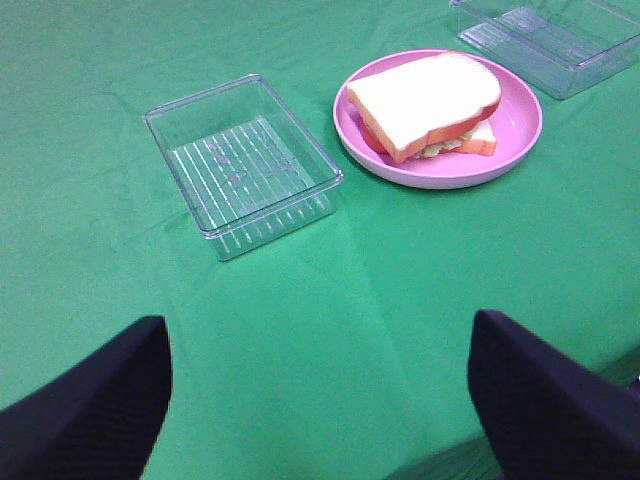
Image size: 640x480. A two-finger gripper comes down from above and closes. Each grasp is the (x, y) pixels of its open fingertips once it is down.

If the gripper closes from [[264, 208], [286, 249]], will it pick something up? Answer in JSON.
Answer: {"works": false, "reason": "blocked"}

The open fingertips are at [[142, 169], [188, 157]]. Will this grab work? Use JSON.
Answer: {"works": true}

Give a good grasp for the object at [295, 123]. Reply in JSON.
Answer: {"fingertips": [[268, 146], [315, 126]]}

